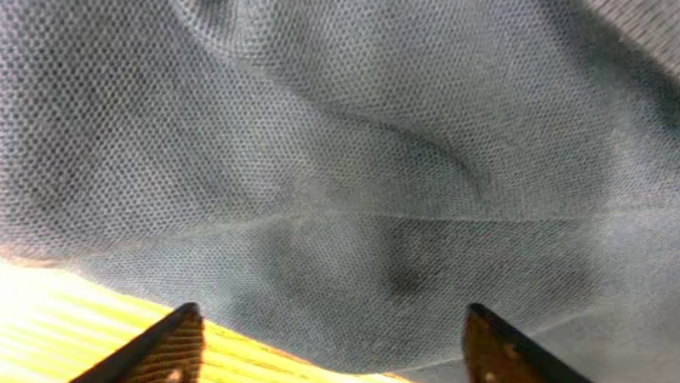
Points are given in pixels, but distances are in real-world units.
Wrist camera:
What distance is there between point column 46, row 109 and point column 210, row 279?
The distance is about 0.065 metres.
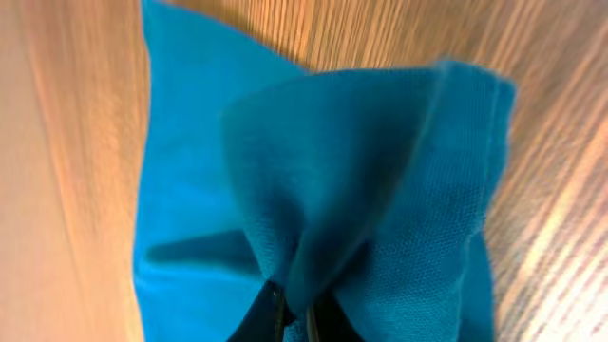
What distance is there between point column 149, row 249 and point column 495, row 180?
The distance is about 0.293 metres.
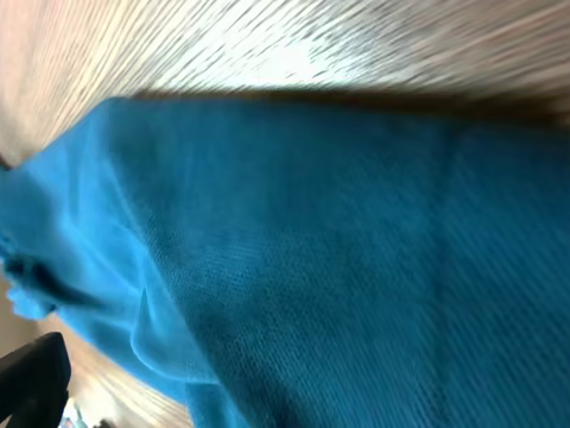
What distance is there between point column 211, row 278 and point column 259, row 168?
The distance is about 0.033 metres.
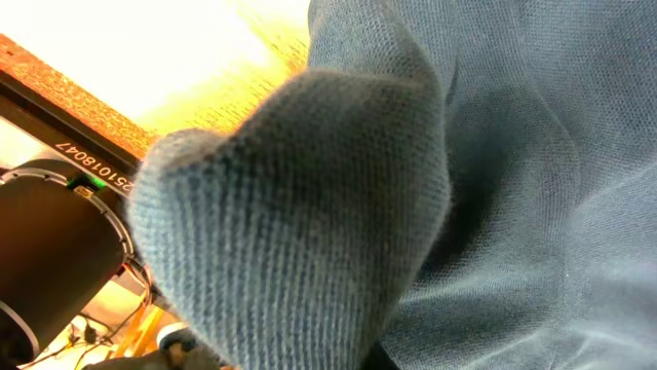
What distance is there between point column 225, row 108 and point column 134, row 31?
The distance is about 0.049 metres.
